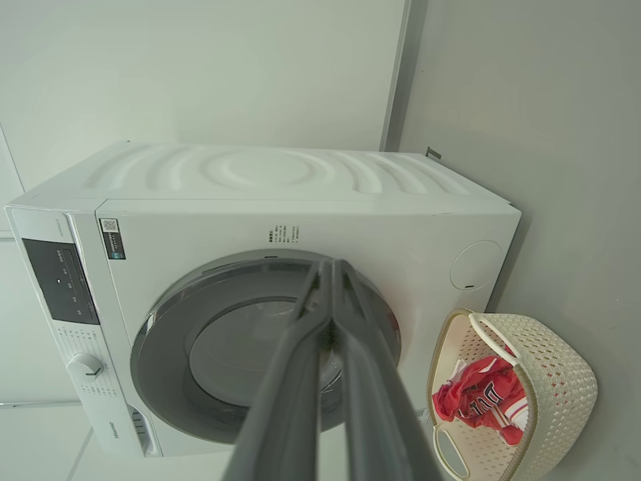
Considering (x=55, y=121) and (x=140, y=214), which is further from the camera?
(x=55, y=121)

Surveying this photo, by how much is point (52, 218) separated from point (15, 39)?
633mm

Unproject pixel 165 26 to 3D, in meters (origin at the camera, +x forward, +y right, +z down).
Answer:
(0.719, -0.348, -0.482)

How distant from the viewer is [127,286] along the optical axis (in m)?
0.409

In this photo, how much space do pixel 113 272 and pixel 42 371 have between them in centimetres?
98.1

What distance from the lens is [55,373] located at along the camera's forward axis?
1.048 meters

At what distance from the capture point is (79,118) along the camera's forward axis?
76.7 cm

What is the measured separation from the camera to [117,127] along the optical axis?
0.791 meters

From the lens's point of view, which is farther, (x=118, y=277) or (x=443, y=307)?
(x=443, y=307)

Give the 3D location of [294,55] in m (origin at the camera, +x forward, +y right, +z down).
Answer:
(0.803, -0.063, -0.457)

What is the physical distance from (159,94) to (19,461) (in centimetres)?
113.3

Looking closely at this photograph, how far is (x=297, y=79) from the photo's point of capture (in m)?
0.830

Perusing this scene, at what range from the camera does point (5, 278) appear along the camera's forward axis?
858mm

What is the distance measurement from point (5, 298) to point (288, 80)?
3.240 ft

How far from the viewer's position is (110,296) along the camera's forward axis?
16.33 inches

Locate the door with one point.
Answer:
[213,348]

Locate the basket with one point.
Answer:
(560,394)

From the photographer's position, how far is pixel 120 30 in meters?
0.708

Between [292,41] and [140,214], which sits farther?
[292,41]
